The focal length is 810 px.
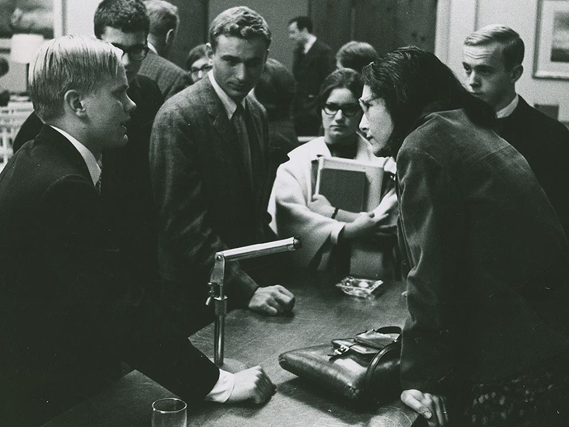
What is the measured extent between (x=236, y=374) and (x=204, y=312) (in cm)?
77

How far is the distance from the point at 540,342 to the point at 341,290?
962 mm

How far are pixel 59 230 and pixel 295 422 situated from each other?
621 mm

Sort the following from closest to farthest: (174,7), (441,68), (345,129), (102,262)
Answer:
(102,262), (441,68), (345,129), (174,7)

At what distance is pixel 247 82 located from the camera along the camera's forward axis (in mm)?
2602

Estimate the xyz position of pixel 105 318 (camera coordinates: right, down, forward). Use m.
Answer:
(-0.35, 0.21, 1.60)

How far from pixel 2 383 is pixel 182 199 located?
95 cm

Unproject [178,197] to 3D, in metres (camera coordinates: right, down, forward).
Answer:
(-0.32, -0.05, 2.46)

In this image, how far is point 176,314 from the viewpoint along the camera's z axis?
2.51m

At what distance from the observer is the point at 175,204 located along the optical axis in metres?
2.46

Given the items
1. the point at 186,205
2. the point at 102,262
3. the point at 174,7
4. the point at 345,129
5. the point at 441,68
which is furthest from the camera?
the point at 174,7

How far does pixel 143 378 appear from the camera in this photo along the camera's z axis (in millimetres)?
1857

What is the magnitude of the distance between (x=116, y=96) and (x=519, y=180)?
0.90m

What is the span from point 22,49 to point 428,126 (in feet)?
29.9

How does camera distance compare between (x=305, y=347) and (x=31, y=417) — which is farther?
(x=305, y=347)

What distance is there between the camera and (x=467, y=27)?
7.90 meters

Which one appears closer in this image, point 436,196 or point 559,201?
point 436,196

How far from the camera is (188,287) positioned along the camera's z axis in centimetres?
251

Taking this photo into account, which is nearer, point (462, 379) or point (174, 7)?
point (462, 379)

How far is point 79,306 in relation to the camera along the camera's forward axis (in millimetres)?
1596

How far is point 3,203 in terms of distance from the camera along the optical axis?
5.26 ft

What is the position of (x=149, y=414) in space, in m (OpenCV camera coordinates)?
(-0.28, 0.41, 1.67)

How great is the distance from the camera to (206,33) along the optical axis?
922 centimetres
